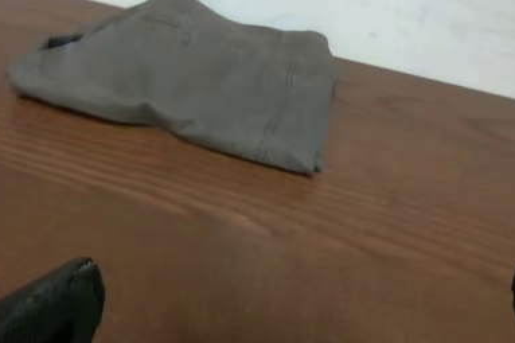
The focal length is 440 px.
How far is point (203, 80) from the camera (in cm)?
42.6
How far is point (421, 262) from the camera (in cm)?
32.7
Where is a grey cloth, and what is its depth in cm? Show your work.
Pixel: (188, 71)
Edge pixels: (77, 33), (329, 105)
Size in pixels = sqrt((329 - 77)^2 + (105 - 33)^2) = 262 px
Real size: about 25.4 cm
Distance from the camera = focal length * real size / size in pixels = 440 * 25.4 / 262 = 42.7 cm
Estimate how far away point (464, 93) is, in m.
0.60
